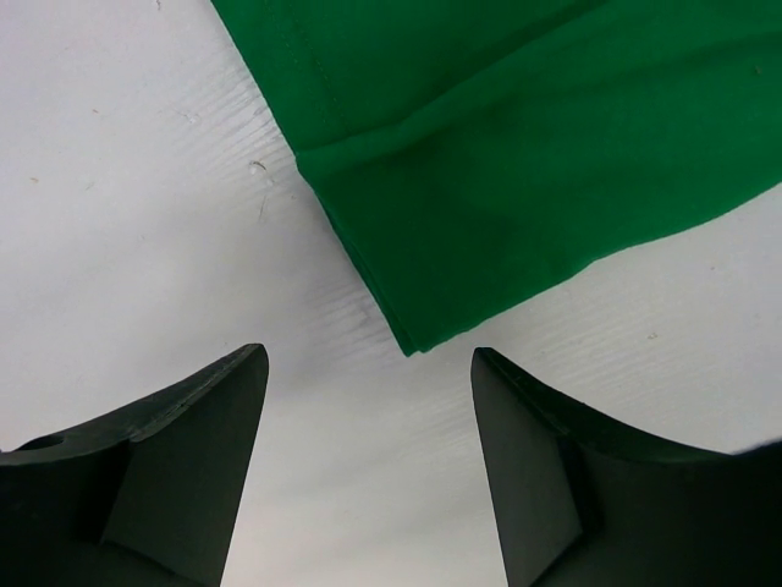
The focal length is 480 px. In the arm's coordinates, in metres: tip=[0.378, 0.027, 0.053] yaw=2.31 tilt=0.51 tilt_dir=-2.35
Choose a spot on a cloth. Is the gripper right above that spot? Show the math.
Cloth: pixel (486, 146)
Going straight down, the gripper lands at: (374, 310)
Error right in the picture ≈ 0.036 m
Error up in the picture ≈ 0.060 m
Picture right, in the arm's axes = (cos(yaw), sin(yaw)) = (cos(2.31), sin(2.31)) = (-0.674, 0.739)
Picture up, in the arm's axes = (-sin(yaw), cos(yaw)) = (-0.739, -0.674)
Move = error right * picture right + error up * picture up = 0.036 * (-0.674, 0.739) + 0.060 * (-0.739, -0.674) = (-0.069, -0.014) m
Goal = tip + move = (0.378, 0.027) + (-0.069, -0.014) = (0.309, 0.013) m
Distance to move = sqrt((-0.069)^2 + (-0.014)^2) = 0.070 m
Lined up (within 0.02 m)? 0.070 >= 0.02, so no
